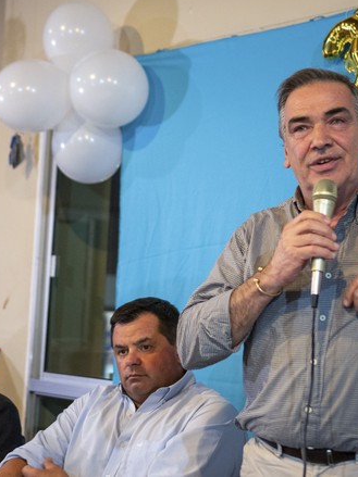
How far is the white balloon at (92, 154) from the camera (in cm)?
381.2
